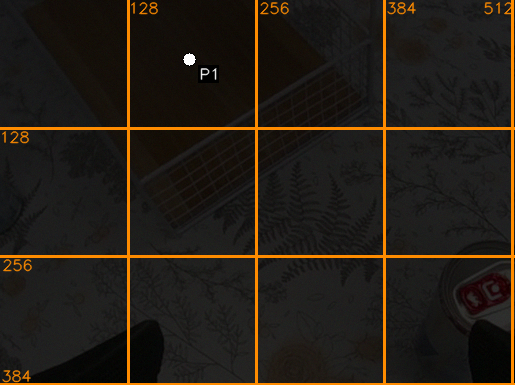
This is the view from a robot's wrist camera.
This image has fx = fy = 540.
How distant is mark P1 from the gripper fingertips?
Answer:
My estimate: 40.1 cm.
